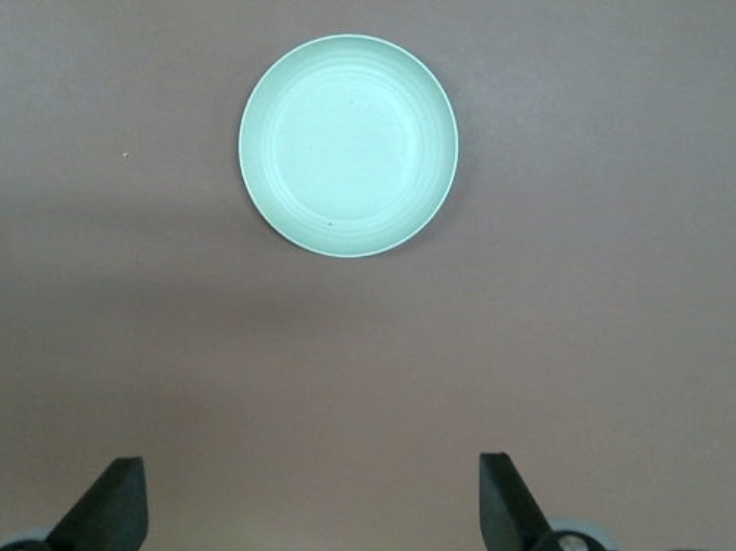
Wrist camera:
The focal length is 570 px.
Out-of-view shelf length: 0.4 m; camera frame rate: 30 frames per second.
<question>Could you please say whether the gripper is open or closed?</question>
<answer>The gripper is open, with its two fingers apart.</answer>
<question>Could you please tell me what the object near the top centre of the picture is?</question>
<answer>It is a round, pale green plate.</answer>
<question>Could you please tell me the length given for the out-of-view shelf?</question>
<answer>The length given for the shelf is 0.4 m.</answer>
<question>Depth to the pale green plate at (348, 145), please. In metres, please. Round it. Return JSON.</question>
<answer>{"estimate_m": 0.59}</answer>
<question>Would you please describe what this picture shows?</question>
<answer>The picture shows a pale green plate lying on a plain greyish-brown surface, with two dark fingertips at the bottom edge.</answer>
